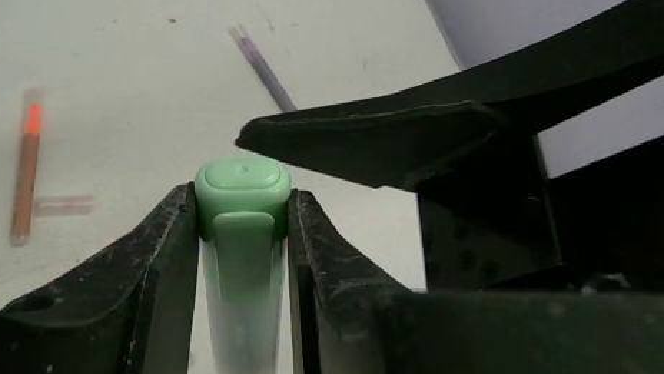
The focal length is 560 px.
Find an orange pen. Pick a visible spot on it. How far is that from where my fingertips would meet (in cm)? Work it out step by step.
Where the fingertips would meet: pixel (245, 201), depth ~ 14.9 cm
Orange pen: pixel (23, 208), depth ~ 39.2 cm
Ahead = object depth - fingertip depth = 39.2 - 14.9 = 24.3 cm
Right of the fingertips ~ -16.4 cm
Down from the fingertips ~ 3.2 cm
Straight-line distance = sqrt(ahead**2 + right**2 + down**2) = sqrt(24.3**2 + (-16.4)**2 + 3.2**2) = 29.5 cm
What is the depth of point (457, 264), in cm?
18.5
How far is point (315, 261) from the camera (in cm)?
9.4
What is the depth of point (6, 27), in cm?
44.3
